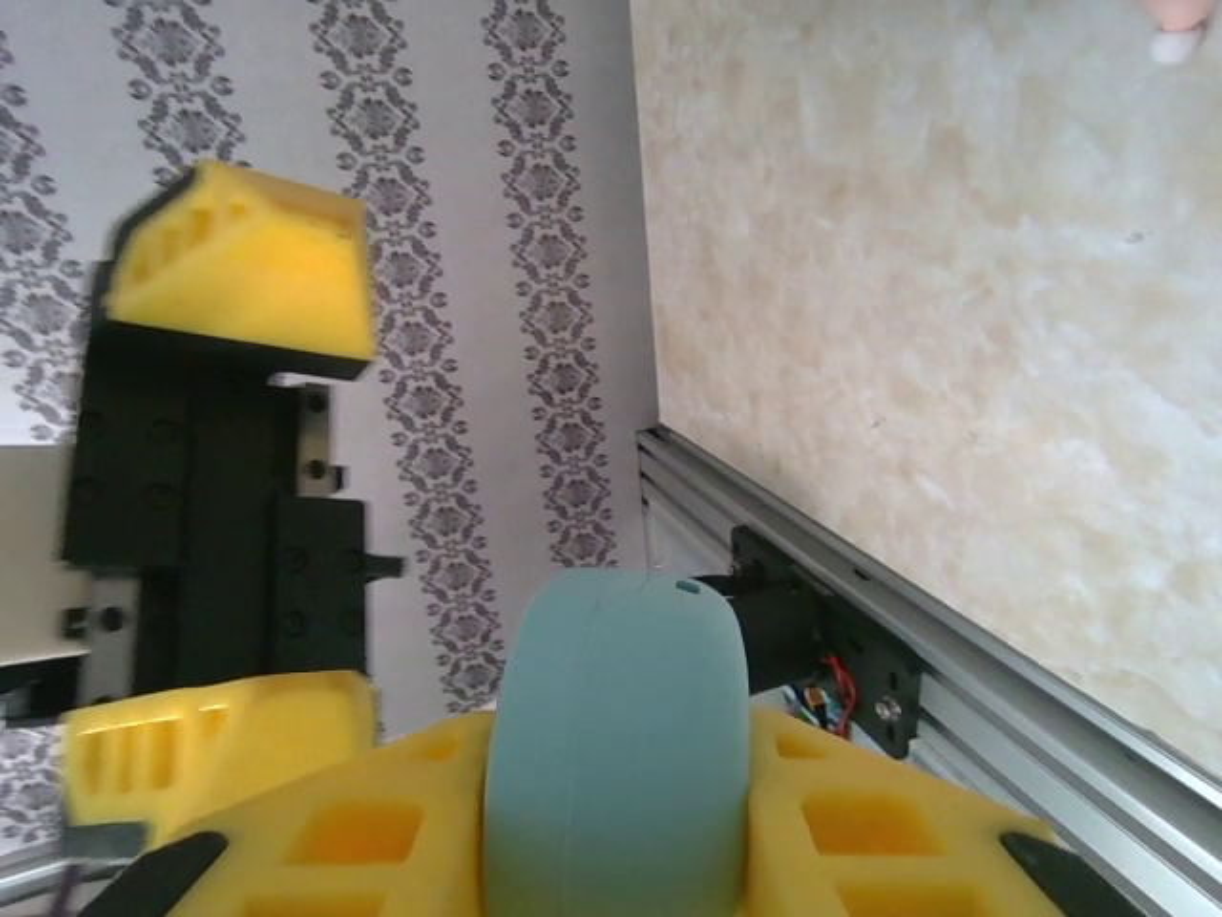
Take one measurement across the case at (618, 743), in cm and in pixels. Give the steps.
Physical size ≈ 2.5 cm
Edges: (491, 740), (749, 747)
Size in the image = √((749 − 491)² + (747 − 740)²) = 258 px
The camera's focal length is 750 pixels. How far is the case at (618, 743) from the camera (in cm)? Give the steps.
Depth = focal length × physical size / size in the image = 750 × 2.5 / 258 = 7.3 cm
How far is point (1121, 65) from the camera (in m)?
0.237
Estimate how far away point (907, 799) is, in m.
0.070
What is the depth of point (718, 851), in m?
0.070
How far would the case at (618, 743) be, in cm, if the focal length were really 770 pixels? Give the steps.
Depth = focal length × physical size / size in the image = 770 × 2.5 / 258 = 7.5 cm
